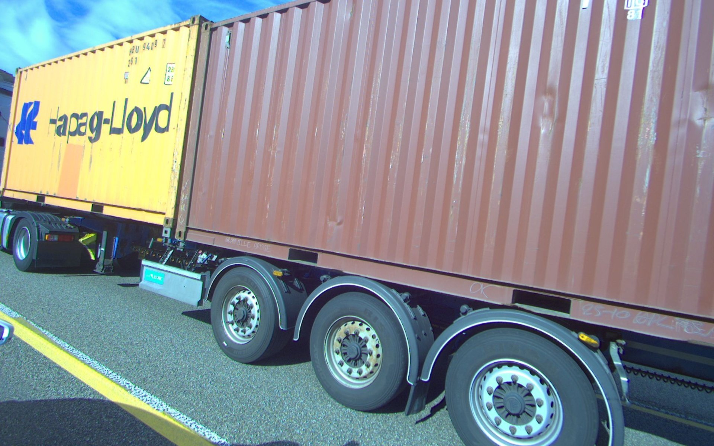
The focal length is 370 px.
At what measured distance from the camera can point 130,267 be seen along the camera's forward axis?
8253mm

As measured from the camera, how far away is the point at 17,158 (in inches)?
281

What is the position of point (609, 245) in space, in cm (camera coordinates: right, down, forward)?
(158, 7, 231)

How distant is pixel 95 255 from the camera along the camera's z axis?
272 inches

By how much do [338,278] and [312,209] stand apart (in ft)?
2.93

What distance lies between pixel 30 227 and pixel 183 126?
4435 millimetres

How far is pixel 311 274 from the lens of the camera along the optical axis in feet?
13.6

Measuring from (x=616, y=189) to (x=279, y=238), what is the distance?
2.79 meters

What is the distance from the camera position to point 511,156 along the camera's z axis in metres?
2.59

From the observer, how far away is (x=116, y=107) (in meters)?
5.37

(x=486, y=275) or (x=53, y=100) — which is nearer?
(x=486, y=275)

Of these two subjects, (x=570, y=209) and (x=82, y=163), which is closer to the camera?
(x=570, y=209)

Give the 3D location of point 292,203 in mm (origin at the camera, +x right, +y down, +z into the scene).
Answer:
(-649, -275, 3578)

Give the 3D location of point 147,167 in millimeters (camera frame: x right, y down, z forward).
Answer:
(-2846, -848, 4933)

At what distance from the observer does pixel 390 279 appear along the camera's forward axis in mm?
3025

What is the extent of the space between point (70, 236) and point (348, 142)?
6.22 m

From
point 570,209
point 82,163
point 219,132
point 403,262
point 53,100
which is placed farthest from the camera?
point 53,100

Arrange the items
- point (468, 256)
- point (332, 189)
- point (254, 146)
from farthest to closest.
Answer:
1. point (254, 146)
2. point (332, 189)
3. point (468, 256)

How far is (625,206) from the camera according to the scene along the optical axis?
89.1 inches

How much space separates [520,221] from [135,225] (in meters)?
6.75

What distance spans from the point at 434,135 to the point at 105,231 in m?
6.15

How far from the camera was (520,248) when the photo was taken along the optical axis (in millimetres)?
2578

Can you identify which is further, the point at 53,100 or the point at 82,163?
the point at 53,100
